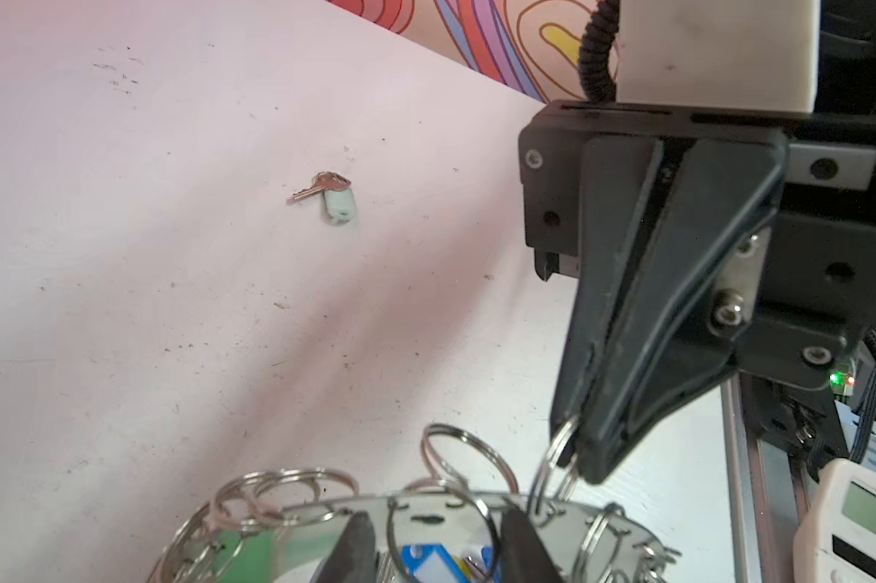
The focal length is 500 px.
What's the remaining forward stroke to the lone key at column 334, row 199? 11.7 inches
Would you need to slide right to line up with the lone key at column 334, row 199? nope
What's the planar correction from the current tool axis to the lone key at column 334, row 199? 3.1 inches to the left, 1.7 inches down
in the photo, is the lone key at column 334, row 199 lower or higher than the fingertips higher
